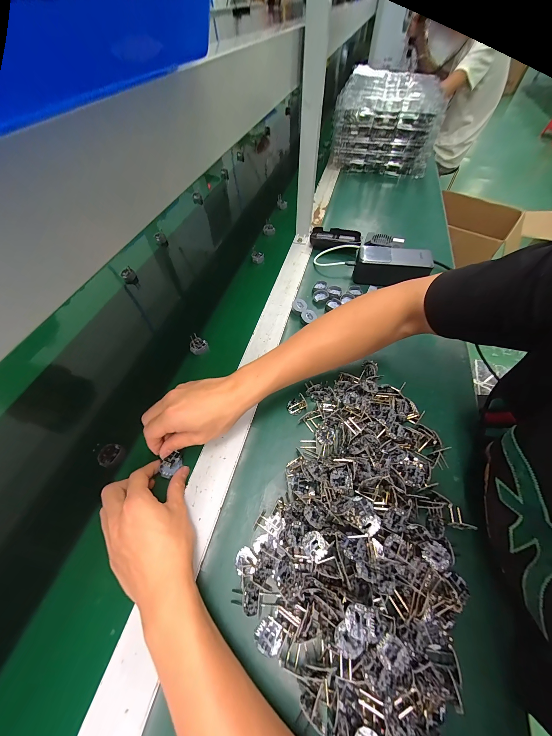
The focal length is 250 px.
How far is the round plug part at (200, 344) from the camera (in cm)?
42.6
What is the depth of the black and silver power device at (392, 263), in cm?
48.5
